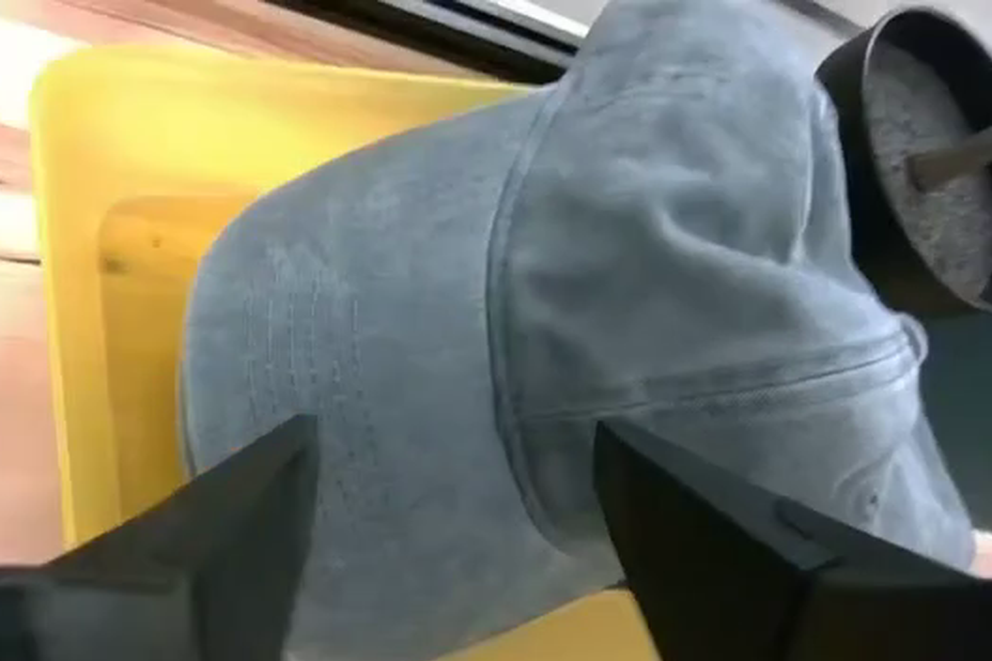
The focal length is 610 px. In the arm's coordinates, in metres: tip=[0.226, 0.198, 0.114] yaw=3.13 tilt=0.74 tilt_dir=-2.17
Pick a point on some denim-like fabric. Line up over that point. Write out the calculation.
Denim-like fabric: at (560, 263)
Where the gripper would land: (452, 451)
Error right in the image ≈ 0.015 m
Error up in the image ≈ 0.034 m
Image right, in the arm's axes = (cos(yaw), sin(yaw)) = (cos(3.13), sin(3.13)) = (-1.000, 0.012)
Image up, in the arm's axes = (-sin(yaw), cos(yaw)) = (-0.012, -1.000)
Move = error right × image right + error up × image up = 0.015 × (-1.000, 0.012) + 0.034 × (-0.012, -1.000) = (-0.015, -0.034) m
Goal = tip + move = (0.226, 0.198) + (-0.015, -0.034) = (0.211, 0.164) m
Distance to move = √((-0.015)² + (-0.034)²) = 0.037 m
Lined up before moving (within 0.02 m)? 0.037 ≥ 0.02, so no
